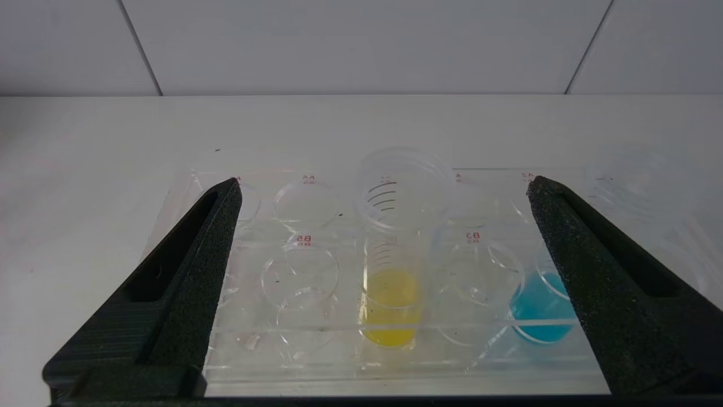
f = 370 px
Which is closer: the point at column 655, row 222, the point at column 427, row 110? the point at column 655, row 222
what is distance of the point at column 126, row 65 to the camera 333 millimeters
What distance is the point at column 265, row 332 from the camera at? 201 millimeters
